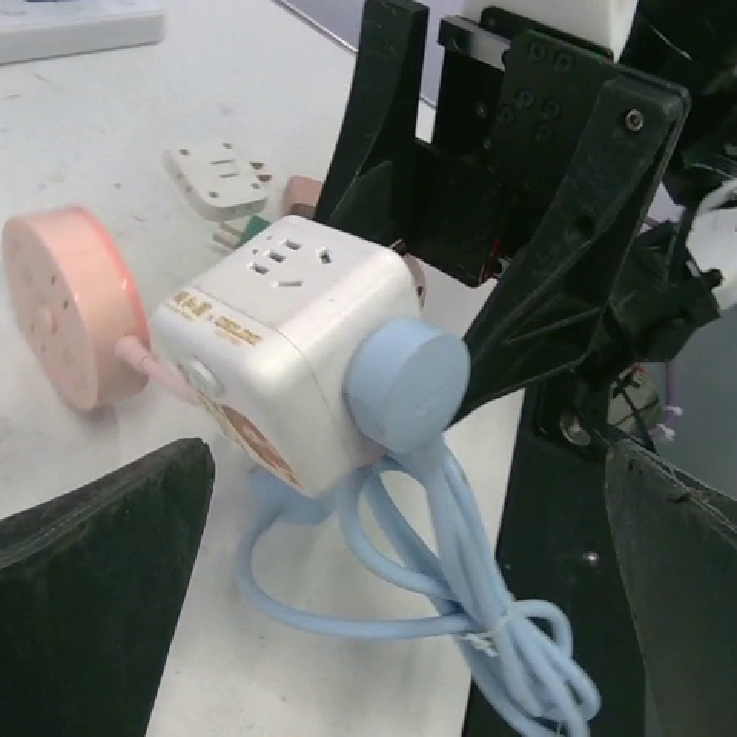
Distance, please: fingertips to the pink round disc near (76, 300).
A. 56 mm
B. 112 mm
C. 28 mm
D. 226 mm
D
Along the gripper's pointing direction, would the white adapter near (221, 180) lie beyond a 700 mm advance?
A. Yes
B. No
B
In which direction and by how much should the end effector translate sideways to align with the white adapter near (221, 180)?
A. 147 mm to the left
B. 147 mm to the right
A
